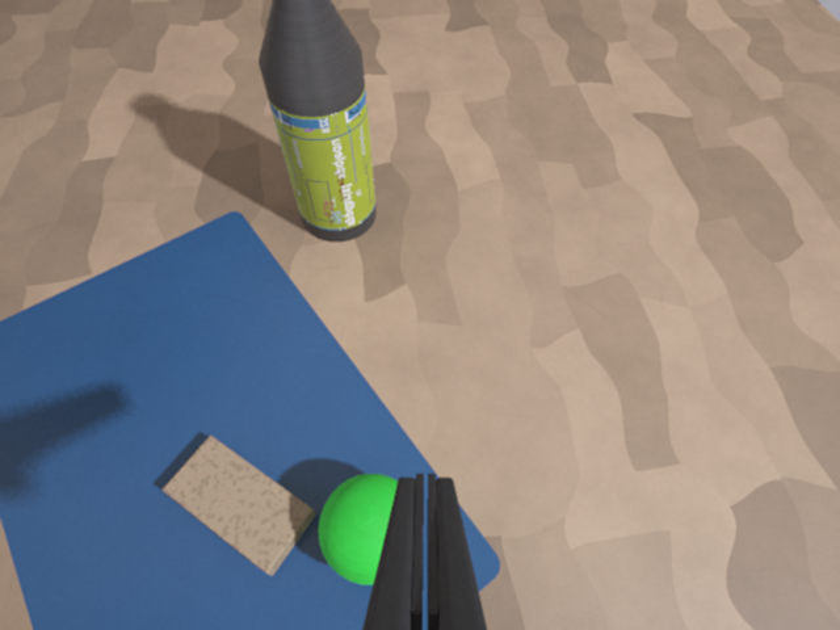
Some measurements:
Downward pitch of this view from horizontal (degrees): 58
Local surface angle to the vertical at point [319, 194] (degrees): 0
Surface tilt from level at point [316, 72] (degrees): 64
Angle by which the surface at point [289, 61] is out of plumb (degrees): 26
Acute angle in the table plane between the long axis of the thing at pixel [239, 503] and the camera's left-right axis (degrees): 33
